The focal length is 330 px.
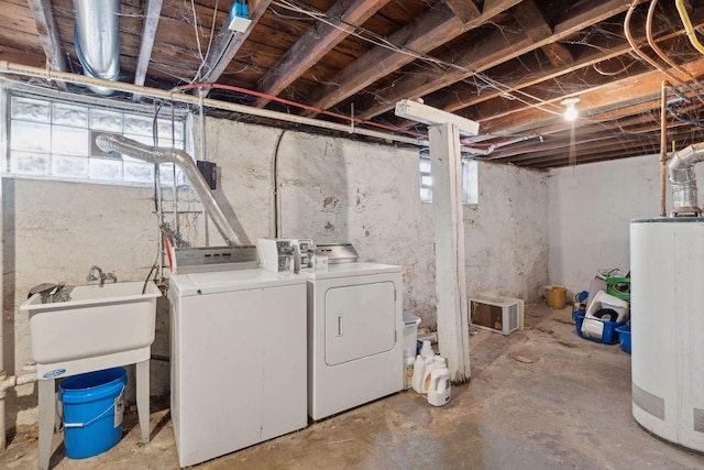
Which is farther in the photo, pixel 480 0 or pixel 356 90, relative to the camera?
pixel 356 90

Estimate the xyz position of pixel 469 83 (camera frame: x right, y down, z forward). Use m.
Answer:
(0.87, -1.12, 2.46)

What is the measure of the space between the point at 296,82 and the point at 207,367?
1.98 meters

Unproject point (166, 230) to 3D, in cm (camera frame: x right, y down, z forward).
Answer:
(-131, -3, 234)

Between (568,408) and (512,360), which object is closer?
(568,408)

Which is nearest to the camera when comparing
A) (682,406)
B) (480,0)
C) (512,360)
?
(480,0)

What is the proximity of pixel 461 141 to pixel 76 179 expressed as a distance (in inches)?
135

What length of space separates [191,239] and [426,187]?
2659mm

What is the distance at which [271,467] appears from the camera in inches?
67.7

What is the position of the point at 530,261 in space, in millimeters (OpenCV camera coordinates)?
(2730, 403, 5066)

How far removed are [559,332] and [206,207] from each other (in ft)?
12.8

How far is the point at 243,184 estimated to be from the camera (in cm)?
275

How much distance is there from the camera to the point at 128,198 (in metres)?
2.34

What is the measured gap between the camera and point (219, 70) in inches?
80.0

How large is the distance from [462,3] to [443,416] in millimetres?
2299

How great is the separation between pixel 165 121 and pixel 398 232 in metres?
2.40

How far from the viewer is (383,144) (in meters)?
3.55

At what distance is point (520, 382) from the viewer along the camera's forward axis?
2.61 meters

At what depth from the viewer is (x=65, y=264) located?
2150 millimetres

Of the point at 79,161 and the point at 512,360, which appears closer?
the point at 79,161

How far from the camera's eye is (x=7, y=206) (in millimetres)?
2002

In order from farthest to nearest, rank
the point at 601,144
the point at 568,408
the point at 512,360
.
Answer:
the point at 601,144 > the point at 512,360 > the point at 568,408

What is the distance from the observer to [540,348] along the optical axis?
3.32 m
